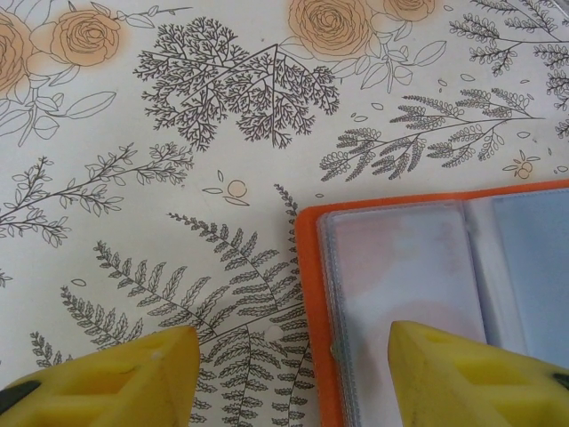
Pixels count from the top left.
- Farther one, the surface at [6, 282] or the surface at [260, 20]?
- the surface at [260, 20]
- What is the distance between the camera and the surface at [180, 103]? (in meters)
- 0.14 metres
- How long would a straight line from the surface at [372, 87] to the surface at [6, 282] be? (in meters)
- 0.16 metres
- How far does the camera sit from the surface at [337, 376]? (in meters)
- 0.12 metres
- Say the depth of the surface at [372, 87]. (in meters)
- 0.15 metres
